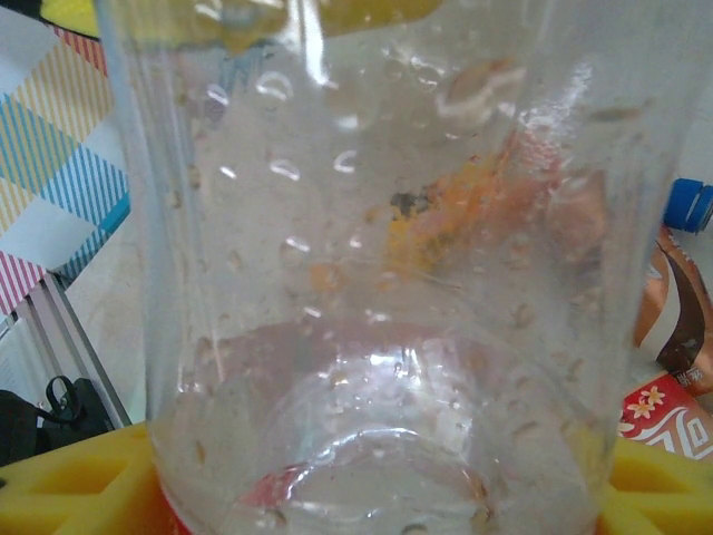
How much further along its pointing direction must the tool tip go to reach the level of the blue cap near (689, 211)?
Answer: 17.9 centimeters.
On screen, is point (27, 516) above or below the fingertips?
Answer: Below.
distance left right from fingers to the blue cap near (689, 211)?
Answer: 19.8 centimeters right.
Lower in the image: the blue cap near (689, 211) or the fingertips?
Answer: The fingertips.
